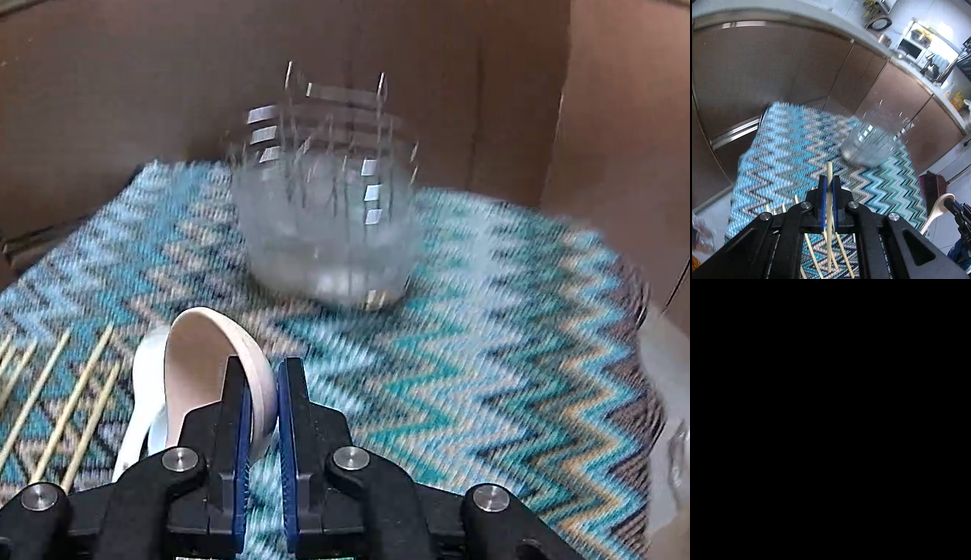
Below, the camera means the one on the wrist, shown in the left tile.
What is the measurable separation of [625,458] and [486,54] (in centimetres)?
73.9

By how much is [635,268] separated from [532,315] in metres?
0.167

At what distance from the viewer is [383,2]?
593 mm

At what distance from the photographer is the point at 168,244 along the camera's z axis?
433 millimetres

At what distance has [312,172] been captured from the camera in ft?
0.965

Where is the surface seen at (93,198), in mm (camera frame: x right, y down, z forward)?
(-344, -113, 545)

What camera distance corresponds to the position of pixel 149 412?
276mm

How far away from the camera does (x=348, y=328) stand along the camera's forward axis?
0.351 metres

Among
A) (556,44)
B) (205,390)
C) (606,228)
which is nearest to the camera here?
(205,390)

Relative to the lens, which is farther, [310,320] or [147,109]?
[147,109]

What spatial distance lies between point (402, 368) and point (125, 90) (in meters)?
0.466

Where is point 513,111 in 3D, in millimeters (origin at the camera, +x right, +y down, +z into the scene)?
(377, -351, 880)

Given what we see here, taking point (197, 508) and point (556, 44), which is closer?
point (197, 508)

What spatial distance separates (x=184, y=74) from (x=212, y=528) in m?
0.577

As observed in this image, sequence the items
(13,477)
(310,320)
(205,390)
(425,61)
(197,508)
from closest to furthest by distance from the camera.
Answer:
(197,508) → (205,390) → (13,477) → (310,320) → (425,61)

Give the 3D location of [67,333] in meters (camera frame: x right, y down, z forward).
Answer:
(-0.237, 0.050, 0.338)

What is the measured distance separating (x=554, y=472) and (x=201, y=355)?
23.7 centimetres

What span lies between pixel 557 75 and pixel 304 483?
1.082 m

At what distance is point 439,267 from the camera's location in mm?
403

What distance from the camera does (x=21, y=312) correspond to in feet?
1.166

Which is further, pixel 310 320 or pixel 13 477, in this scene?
pixel 310 320

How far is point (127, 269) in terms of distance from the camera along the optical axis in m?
0.405

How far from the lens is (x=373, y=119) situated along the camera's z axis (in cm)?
71.4
